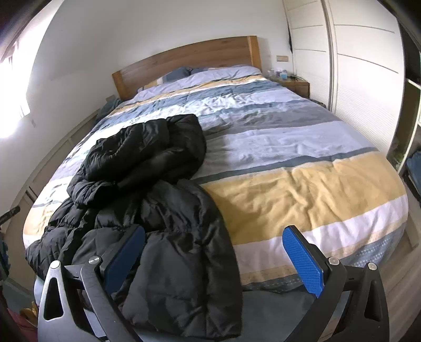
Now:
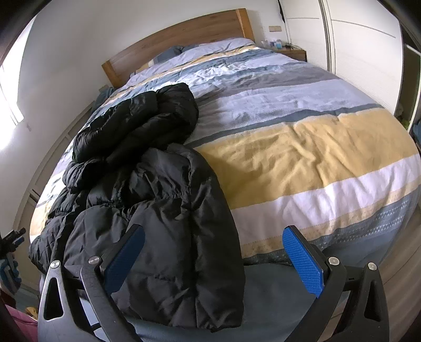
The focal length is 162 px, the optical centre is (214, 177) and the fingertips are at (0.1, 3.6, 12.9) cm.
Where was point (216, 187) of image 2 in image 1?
[222, 228]
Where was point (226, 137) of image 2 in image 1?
[231, 178]
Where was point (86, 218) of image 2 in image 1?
[97, 238]
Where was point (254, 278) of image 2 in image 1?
[250, 301]
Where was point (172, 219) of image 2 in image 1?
[187, 252]
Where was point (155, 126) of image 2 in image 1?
[168, 161]
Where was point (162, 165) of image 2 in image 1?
[174, 200]
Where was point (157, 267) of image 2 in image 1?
[175, 290]
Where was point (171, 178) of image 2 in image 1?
[183, 214]
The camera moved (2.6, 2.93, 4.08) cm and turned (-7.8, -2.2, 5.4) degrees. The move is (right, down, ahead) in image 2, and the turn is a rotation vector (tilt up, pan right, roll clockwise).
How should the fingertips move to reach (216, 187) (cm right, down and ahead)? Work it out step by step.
In image 1: (222, 228)
Lens distortion: small
With the camera's turn undone = (222, 228) rotated by (7.8, 2.2, -5.4) degrees = (232, 204)
Parallax in y = 204 - 187 = 17 px
Pixels from centre = 204 - 177 = 27 px
Depth = (focal length × move down - pixels from centre × move ahead) / parallax = (162 × 2.93 - 27 × 4.08) / 17 = (474.66 - 110.16) / 17 = 364.5 / 17 = 21.4 cm
Right of the camera = (x - centre x) × depth / focal length = (216 - 214) × 21.4 / 162 = 0.3 cm
Down from the camera = (y - centre y) × depth / focal length = (187 - 177) × 21.4 / 162 = 1.3 cm
Offset = (right, down, depth) - fingertips = (0.3, 1.3, 21.4) - (0.1, 3.6, 12.9) = (0.2, -2.3, 8.5) cm
Would the fingertips close on that exact spot? no
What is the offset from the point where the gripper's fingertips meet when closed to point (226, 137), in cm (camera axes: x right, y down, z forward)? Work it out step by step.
In image 1: (231, 178)
Lens distortion: small
With the camera's turn undone = (231, 178) rotated by (7.8, 2.2, -5.4) degrees = (236, 154)
Parallax in y = 154 - 137 = 17 px
Pixels from centre = 154 - 177 = -23 px
Depth = (focal length × move down - pixels from centre × move ahead) / parallax = (162 × 2.93 - (-23) × 4.08) / 17 = (474.66 - (-93.84)) / 17 = 568.5 / 17 = 33.4 cm
Right of the camera = (x - centre x) × depth / focal length = (226 - 214) × 33.4 / 162 = 2.5 cm
Down from the camera = (y - centre y) × depth / focal length = (137 - 177) × 33.4 / 162 = -8.2 cm
Offset = (right, down, depth) - fingertips = (2.5, -8.2, 33.4) - (0.1, 3.6, 12.9) = (2.4, -11.8, 20.5) cm
Would the fingertips close on that exact spot? no
